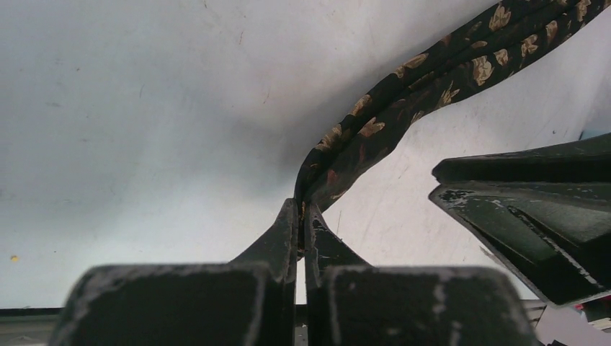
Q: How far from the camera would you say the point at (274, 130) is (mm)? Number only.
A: 166
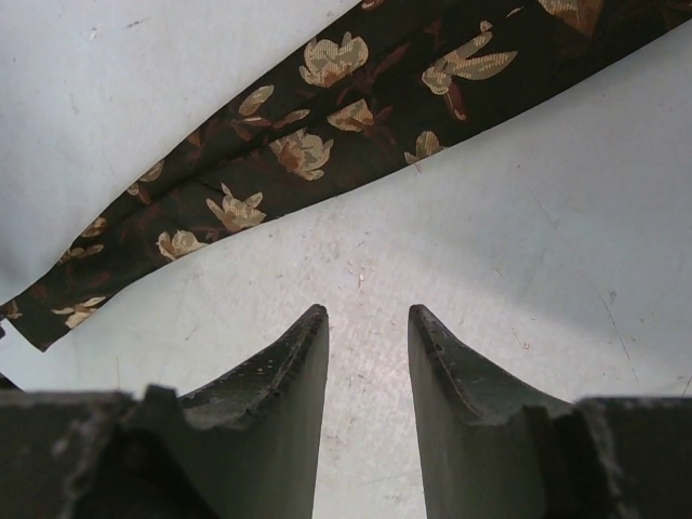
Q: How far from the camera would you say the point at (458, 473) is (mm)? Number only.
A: 75
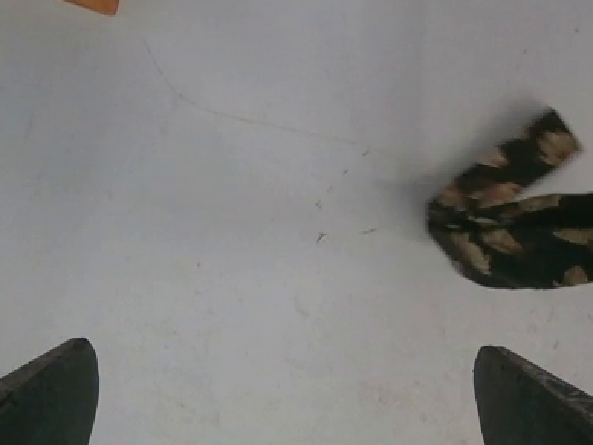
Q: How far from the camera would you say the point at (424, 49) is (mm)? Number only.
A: 432
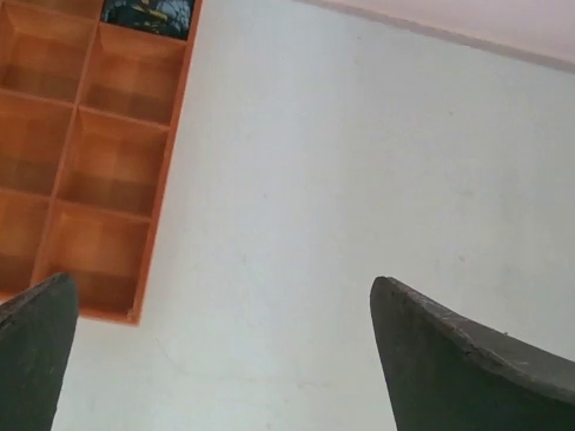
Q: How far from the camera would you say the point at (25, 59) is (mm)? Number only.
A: 443
